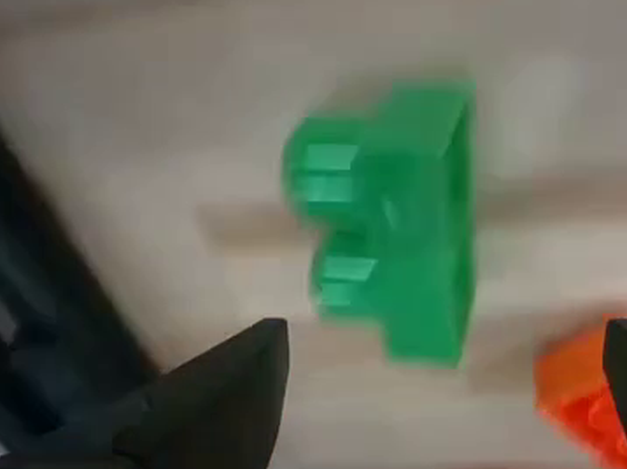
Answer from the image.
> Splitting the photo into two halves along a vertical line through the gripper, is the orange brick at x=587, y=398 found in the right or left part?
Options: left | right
right
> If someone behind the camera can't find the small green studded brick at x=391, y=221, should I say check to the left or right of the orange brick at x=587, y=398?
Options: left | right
left
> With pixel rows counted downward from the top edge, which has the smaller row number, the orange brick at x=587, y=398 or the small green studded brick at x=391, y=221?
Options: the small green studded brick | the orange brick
the small green studded brick
